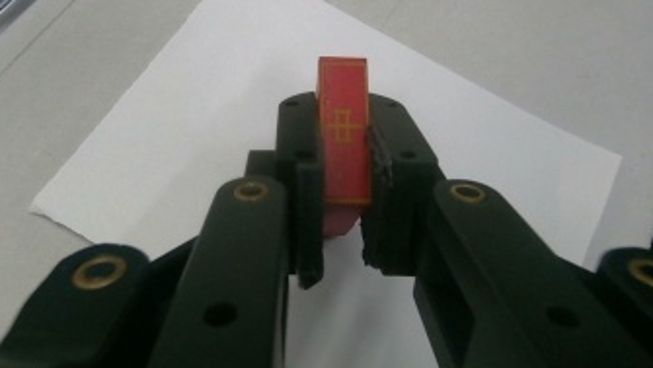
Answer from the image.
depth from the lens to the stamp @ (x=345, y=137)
4.0 in

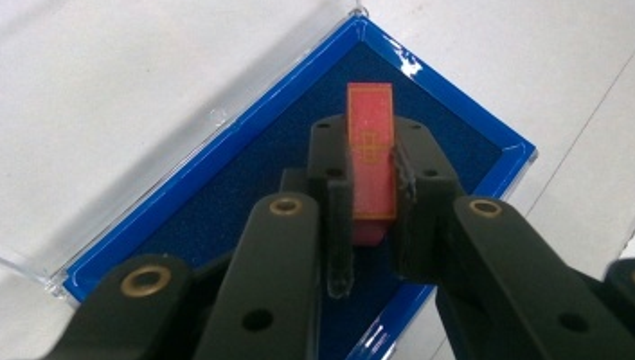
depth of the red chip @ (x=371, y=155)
4.0 in

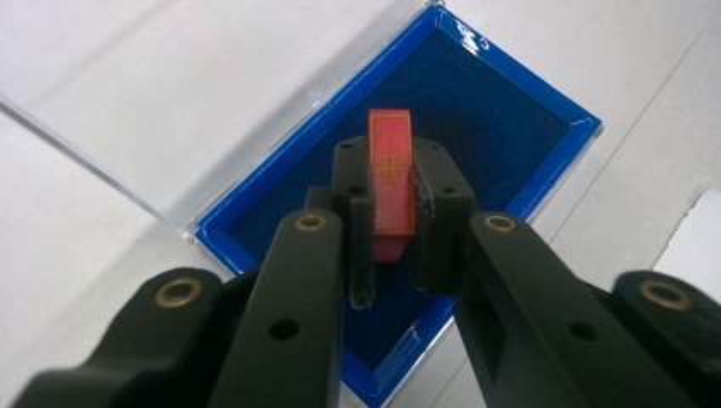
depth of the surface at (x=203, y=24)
6.5 in

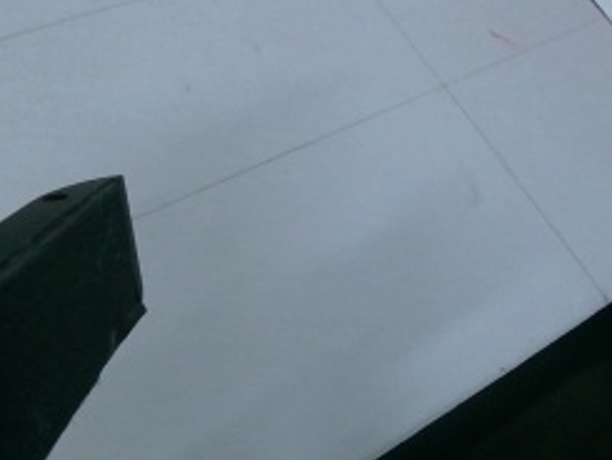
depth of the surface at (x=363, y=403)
6.6 in

